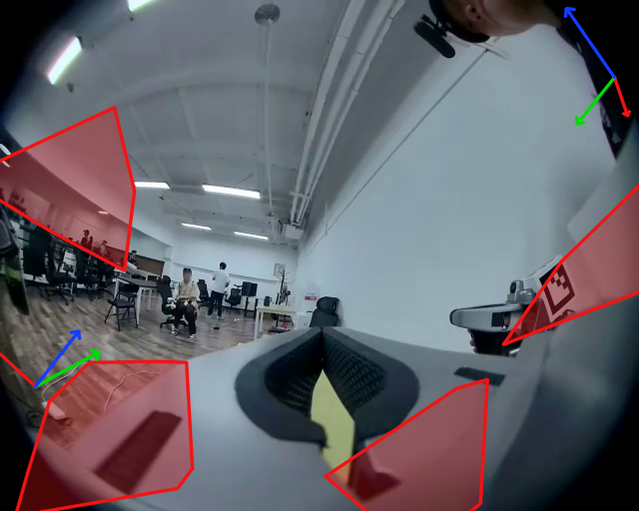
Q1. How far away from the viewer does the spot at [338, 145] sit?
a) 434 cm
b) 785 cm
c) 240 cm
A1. c)

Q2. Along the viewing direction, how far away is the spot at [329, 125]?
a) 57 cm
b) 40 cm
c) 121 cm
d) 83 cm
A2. c)

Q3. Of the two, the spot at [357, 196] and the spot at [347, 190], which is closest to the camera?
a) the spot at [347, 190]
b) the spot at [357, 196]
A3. b)

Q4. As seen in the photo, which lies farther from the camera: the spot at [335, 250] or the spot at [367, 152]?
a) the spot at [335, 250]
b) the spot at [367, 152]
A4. a)

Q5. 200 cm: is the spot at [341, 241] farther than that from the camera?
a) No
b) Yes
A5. a)

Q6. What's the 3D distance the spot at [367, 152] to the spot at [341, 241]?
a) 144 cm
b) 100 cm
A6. b)

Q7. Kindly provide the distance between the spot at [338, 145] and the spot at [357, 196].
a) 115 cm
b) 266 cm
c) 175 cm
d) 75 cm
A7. c)

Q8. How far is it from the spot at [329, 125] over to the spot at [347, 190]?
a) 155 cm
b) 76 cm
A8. b)

